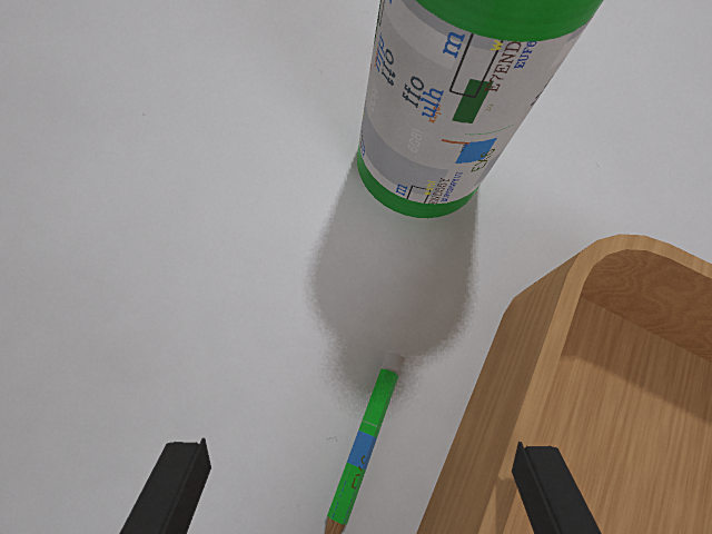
What's the difference between how far the pencil near x=364, y=444 is and how far the point at x=584, y=12 is from the camera? No need to be exact.

0.05 metres

I'd like the distance from the camera to the point at x=178, y=150. No need to be exact.

0.22 metres

What's the distance to the bottle near x=455, y=92 from the camera position? No need to be exact.

0.14 metres

